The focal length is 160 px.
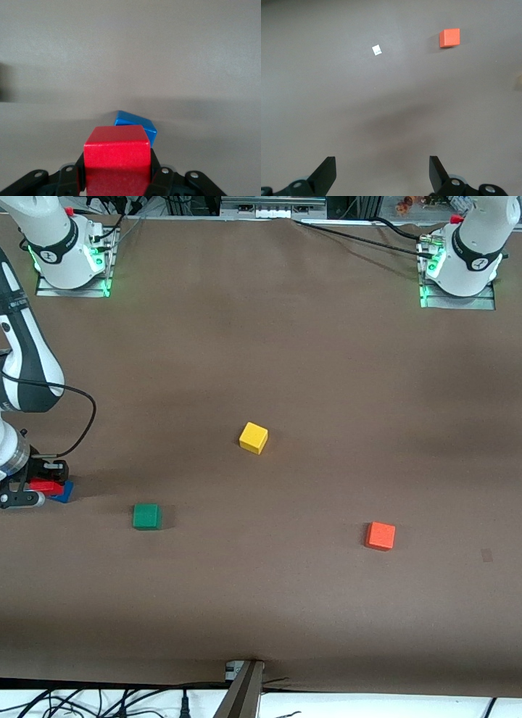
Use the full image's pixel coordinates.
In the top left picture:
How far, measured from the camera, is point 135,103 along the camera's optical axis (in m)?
0.225

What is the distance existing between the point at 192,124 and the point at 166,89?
65mm

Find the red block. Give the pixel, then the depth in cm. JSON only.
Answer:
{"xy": [116, 157], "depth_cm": 12.3}

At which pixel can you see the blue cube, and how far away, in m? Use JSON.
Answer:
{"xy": [133, 118], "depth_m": 0.204}

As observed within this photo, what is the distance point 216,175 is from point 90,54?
262 millimetres

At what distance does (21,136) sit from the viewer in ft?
0.745

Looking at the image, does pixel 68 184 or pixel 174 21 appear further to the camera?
pixel 174 21

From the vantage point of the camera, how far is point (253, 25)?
0.707ft

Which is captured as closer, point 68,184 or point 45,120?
point 68,184

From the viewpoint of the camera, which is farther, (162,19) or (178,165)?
(178,165)

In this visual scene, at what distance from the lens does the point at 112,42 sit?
0.700ft

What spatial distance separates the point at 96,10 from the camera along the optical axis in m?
0.207

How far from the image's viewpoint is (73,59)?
21.5cm

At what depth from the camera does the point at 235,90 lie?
0.227 meters

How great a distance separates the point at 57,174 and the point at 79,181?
1.9cm

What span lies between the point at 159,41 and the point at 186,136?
0.142 metres

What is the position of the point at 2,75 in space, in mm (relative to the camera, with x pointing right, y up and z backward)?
(-178, 31, -215)

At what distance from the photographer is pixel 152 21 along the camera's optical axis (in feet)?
0.692

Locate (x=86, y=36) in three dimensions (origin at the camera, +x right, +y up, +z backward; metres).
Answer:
(-0.060, 0.083, -0.211)
